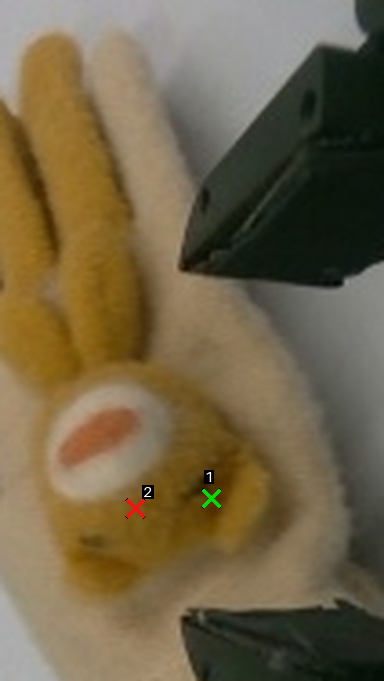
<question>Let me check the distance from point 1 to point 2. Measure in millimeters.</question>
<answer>14 millimeters</answer>
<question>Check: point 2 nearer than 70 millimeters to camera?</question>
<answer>no</answer>
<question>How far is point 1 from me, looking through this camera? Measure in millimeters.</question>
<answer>138 millimeters</answer>
